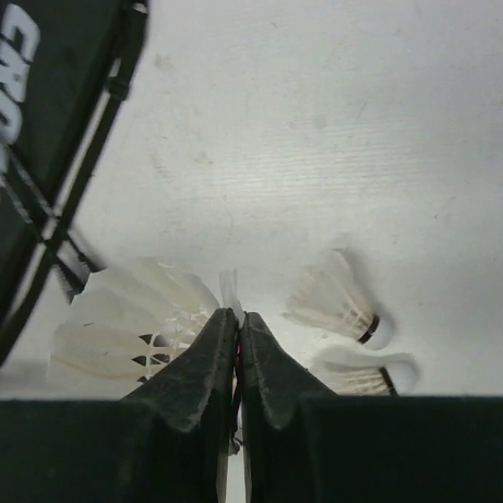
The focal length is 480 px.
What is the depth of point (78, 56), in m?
0.440
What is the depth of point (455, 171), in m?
0.353
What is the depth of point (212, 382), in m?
0.086
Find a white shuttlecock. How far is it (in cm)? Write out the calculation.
Pixel: (356, 373)
Edges: (311, 366), (417, 379)
Size in pixels = √((417 − 311)² + (379 − 366)²) = 107 px
Physical size ≈ 8.6 cm
Depth = focal length × physical size / size in pixels = 480 × 8.6 / 107 = 38.6 cm
